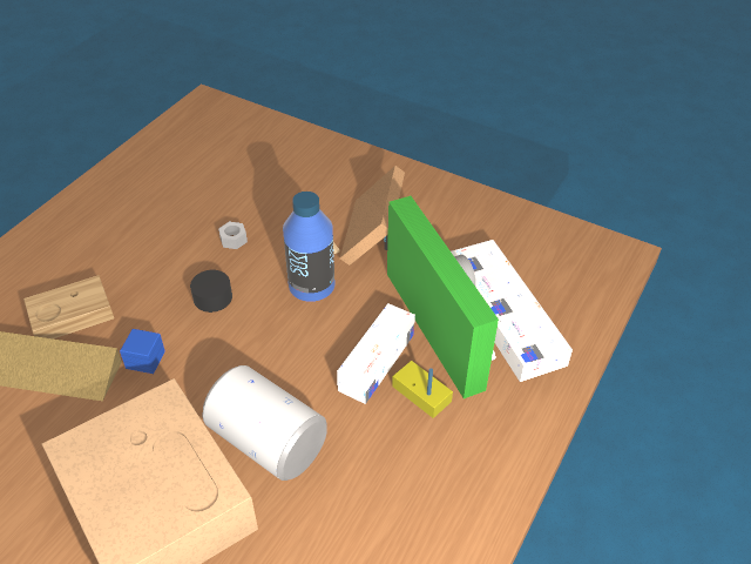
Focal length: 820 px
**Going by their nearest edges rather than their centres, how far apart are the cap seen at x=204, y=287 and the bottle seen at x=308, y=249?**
~0.069 m.

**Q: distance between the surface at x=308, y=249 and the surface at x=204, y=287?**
~0.141 m.

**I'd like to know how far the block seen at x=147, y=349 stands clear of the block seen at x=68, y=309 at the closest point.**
~0.057 m.

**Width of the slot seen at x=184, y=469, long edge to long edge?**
~0.034 m.

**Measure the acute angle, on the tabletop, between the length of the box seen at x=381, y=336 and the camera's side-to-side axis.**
~61°.

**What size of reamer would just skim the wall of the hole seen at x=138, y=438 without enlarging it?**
~0.016 m.

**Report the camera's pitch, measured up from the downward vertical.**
~44°.

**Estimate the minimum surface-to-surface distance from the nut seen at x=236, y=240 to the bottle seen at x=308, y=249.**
~0.087 m.

